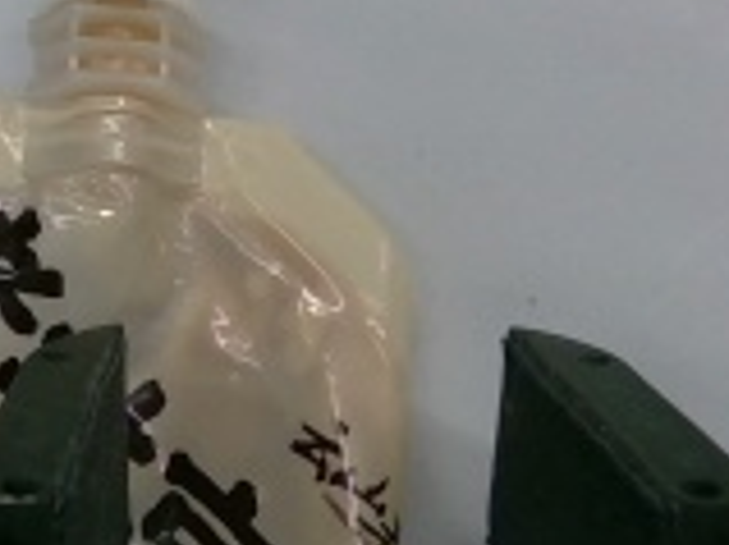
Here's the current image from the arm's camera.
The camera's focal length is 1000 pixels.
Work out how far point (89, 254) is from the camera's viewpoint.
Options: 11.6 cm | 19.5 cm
11.6 cm
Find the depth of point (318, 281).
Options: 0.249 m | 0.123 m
0.123 m
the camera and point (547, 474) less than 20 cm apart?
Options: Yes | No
Yes
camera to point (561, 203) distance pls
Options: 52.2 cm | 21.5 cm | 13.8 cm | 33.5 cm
13.8 cm
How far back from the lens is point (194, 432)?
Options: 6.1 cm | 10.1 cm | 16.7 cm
10.1 cm
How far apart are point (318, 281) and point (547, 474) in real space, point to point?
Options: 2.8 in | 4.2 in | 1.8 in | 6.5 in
1.8 in
